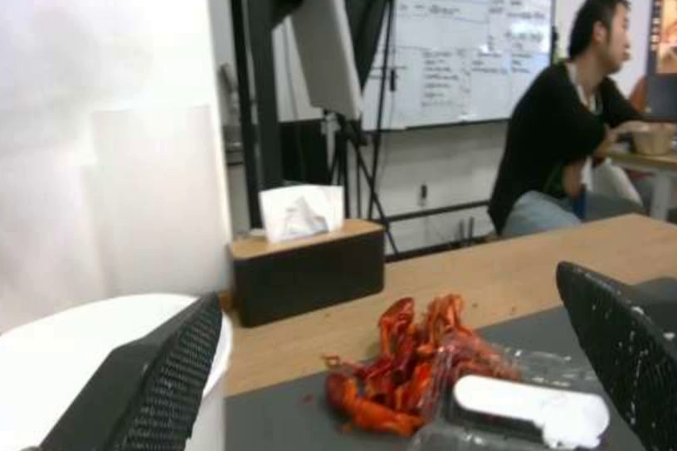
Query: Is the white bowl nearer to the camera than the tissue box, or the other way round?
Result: The white bowl
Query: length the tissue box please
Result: 0.227 metres
